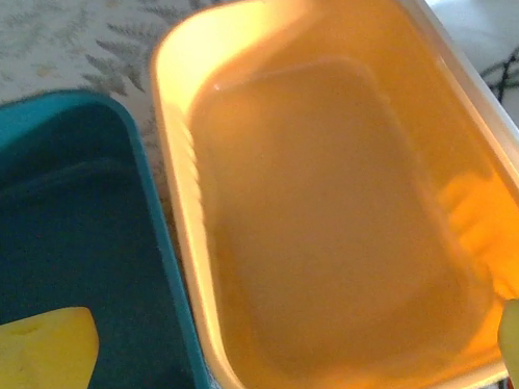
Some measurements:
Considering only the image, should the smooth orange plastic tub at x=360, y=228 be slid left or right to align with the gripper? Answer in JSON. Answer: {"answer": "left"}
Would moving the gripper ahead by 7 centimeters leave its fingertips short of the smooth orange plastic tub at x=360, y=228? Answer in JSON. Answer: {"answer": true}
